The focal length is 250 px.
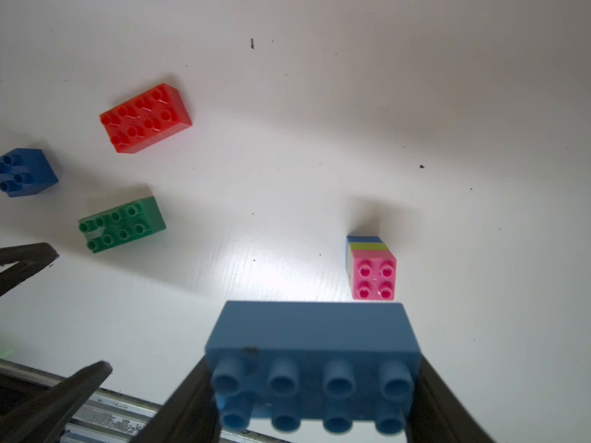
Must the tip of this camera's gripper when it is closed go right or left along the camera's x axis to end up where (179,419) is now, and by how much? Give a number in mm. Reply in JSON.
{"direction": "left", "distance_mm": 32}

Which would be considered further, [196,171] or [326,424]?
[196,171]

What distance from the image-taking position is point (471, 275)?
238 millimetres

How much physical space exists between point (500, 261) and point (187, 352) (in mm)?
333

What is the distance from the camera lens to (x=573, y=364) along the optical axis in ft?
0.814

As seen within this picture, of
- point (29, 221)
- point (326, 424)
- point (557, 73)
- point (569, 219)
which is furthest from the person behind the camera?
point (29, 221)

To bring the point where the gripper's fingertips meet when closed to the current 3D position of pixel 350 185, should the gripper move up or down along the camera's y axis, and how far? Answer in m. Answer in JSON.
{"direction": "up", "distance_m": 0.081}

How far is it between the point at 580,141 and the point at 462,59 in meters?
0.131

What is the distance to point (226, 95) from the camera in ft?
0.732

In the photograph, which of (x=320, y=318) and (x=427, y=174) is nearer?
(x=320, y=318)

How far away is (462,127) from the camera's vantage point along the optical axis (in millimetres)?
215

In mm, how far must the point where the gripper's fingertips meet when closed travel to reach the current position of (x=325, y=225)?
152

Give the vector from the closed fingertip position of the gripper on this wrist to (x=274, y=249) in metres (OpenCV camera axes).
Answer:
(-0.025, -0.024, 0.150)

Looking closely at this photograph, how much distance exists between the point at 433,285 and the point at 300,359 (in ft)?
0.726

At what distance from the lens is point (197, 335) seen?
269 mm

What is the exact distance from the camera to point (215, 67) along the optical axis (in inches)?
8.65

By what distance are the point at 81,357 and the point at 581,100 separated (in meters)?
0.547

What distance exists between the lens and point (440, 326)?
0.249m

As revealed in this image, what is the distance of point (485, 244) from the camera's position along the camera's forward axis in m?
0.231

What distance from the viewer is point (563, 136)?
0.210m

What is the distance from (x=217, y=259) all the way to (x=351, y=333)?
0.663 ft

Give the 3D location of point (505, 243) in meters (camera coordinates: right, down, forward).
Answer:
(0.203, 0.019, 0.230)

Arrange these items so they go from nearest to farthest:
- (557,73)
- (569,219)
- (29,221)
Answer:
(557,73), (569,219), (29,221)

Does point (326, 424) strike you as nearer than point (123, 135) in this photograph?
Yes

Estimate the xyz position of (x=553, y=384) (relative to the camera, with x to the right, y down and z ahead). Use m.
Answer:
(0.276, 0.163, 0.253)

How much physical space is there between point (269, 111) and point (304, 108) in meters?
0.032

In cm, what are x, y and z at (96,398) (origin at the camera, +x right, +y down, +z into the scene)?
(-22.4, 18.6, 29.4)
